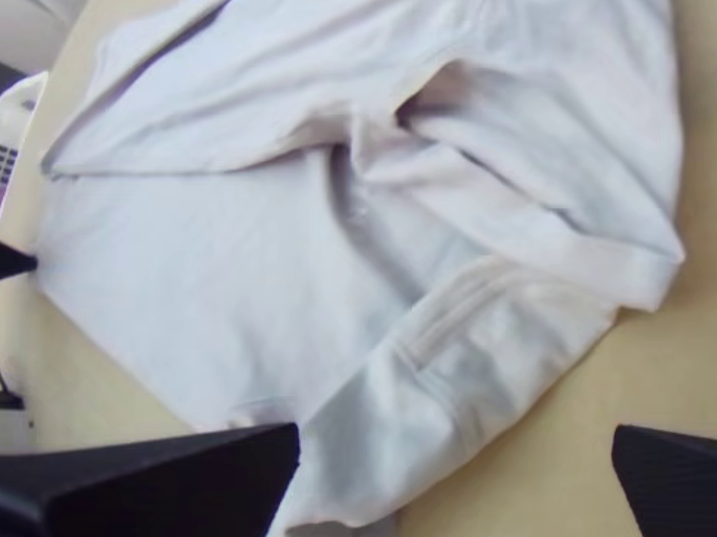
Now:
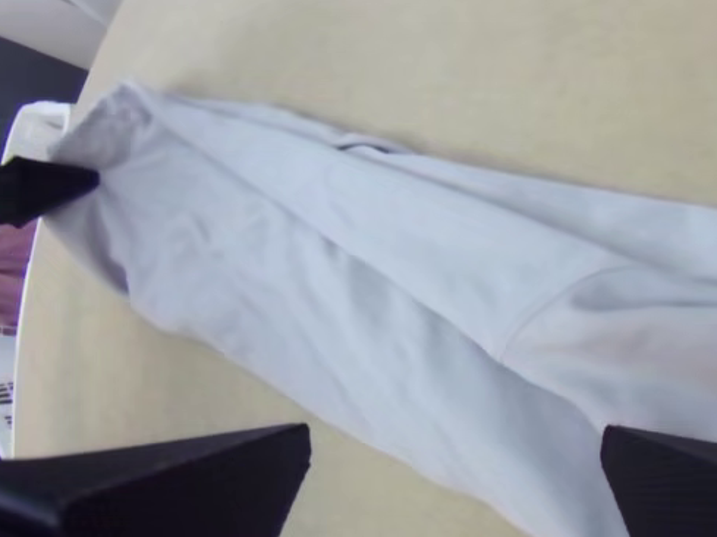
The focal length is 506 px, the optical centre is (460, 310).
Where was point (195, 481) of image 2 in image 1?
on the gripper
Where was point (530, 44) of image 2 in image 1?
out of view
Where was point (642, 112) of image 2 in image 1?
out of view
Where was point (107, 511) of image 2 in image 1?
on the gripper
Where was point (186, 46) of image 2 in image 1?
out of view
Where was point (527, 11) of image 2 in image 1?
out of view
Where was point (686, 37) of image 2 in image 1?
out of view
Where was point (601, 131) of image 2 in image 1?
out of view
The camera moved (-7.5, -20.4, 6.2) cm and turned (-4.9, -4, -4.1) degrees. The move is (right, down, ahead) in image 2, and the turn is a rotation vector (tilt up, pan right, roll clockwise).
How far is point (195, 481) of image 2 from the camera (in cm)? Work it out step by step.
Same point in image 1: it moves with the camera, so can't triangulate
Estimated depth: about 6.6 cm
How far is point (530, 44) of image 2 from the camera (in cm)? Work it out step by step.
Same point in image 1: out of view, so can't triangulate
Estimated depth: about 22.3 cm
